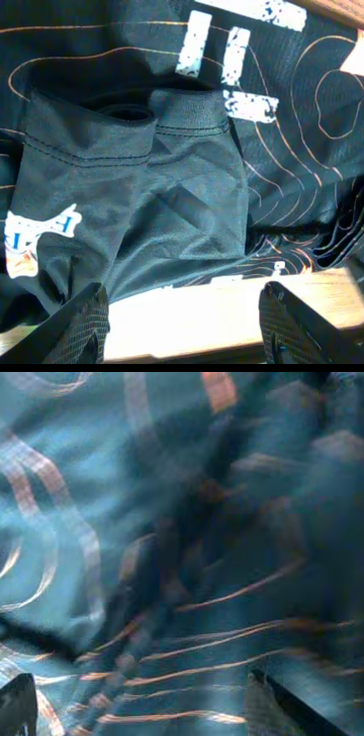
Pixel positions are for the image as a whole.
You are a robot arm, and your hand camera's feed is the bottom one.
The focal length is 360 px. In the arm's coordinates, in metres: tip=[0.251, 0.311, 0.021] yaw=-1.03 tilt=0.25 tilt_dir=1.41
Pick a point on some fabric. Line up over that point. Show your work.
Fabric: pixel (153, 538)
Spot straight below the gripper: (155, 648)
Offset right in the image ≈ -0.001 m
Offset up in the image ≈ 0.039 m
Image right, in the arm's axes = (cos(yaw), sin(yaw)) = (cos(-1.03), sin(-1.03)) = (0.515, -0.857)
Image up, in the arm's axes = (-sin(yaw), cos(yaw)) = (0.857, 0.515)
Move = offset right × image right + offset up × image up = -0.001 × (0.515, -0.857) + 0.039 × (0.857, 0.515) = (0.033, 0.021) m
Goal = tip + move = (0.251, 0.311) + (0.033, 0.021) = (0.284, 0.332) m
Distance to move = √(0.033² + 0.021²) = 0.039 m
Lined up already (within 0.02 m)? 0.039 ≥ 0.02, so no
